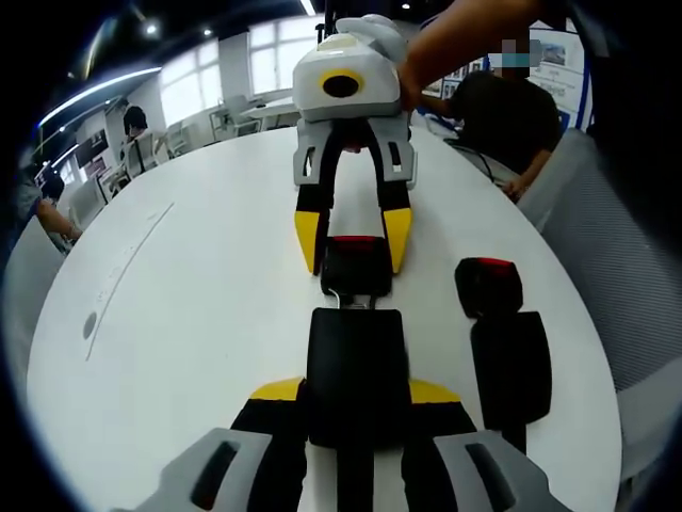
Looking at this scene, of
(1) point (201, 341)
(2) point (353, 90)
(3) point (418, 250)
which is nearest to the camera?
(2) point (353, 90)

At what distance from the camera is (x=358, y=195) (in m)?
0.267

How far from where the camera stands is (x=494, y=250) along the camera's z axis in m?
0.204

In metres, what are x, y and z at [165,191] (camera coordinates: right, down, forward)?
(-0.403, -0.176, 0.341)

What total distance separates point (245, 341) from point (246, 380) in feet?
0.095

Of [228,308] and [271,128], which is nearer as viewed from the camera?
[228,308]

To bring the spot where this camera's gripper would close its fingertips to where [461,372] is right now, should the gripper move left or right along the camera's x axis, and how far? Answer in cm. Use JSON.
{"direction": "right", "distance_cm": 6.9}

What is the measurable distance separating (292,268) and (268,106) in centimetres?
219.5

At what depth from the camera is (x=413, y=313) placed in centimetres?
15.9

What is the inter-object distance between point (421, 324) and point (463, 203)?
0.196 m

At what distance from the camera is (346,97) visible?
12.1 centimetres

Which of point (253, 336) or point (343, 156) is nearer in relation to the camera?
point (253, 336)

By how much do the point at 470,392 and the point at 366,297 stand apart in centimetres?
10.0

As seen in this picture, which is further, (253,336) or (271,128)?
(271,128)

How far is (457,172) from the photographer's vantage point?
334 mm

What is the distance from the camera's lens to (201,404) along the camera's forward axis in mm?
108

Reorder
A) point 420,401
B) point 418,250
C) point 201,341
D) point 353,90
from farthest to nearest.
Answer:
point 418,250
point 201,341
point 353,90
point 420,401

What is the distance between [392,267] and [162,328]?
0.207 metres

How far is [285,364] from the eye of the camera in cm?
13.3

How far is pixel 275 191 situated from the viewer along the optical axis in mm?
281

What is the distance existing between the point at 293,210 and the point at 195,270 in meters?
0.128

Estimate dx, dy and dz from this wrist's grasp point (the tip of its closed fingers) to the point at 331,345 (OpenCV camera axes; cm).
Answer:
(-1.3, -2.3, -0.7)

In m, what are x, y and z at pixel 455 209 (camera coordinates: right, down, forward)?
(0.128, -0.078, 0.252)

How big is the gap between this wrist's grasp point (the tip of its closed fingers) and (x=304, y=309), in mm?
67

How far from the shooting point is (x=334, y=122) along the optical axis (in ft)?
0.502

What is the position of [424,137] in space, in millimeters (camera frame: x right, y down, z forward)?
(189, -354, 491)

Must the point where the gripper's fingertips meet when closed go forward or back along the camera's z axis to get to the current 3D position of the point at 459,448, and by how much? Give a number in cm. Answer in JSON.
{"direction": "back", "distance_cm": 6.8}
